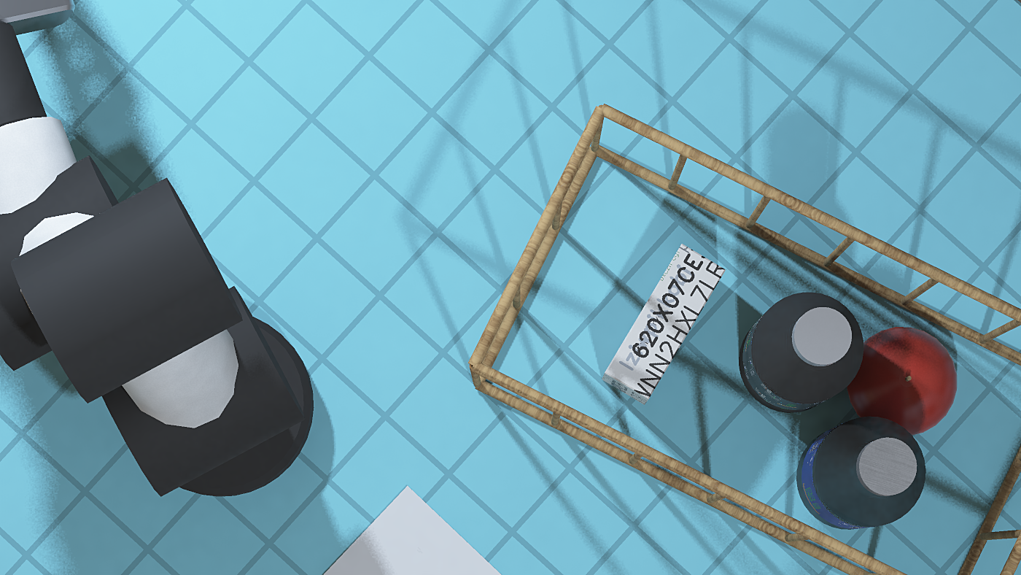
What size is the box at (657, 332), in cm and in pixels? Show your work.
Physical size ≈ 8.9 cm
Opposite edges: (622, 392), (703, 257)
Size in the image = sqrt((703 - 622)^2 + (392 - 257)^2) = 157 px
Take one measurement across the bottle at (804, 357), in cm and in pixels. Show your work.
Physical size ≈ 5.9 cm
Opposite edges: (762, 315), (839, 392)
Size in the image = sqrt((839 - 762)^2 + (392 - 315)^2) = 109 px
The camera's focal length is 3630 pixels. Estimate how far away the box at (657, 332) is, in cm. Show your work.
Distance from the camera = focal length * physical size / size in the image = 3630 * 8.9 / 157 = 205.8 cm
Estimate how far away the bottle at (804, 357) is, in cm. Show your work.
Distance from the camera = focal length * physical size / size in the image = 3630 * 5.9 / 109 = 196.5 cm
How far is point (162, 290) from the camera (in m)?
1.781
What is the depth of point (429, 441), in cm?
211.5
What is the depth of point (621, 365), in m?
2.046
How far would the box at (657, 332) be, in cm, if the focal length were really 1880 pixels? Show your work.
Distance from the camera = focal length * physical size / size in the image = 1880 * 8.9 / 157 = 106.6 cm
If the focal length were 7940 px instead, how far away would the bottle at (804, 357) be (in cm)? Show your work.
Distance from the camera = focal length * physical size / size in the image = 7940 * 5.9 / 109 = 429.8 cm
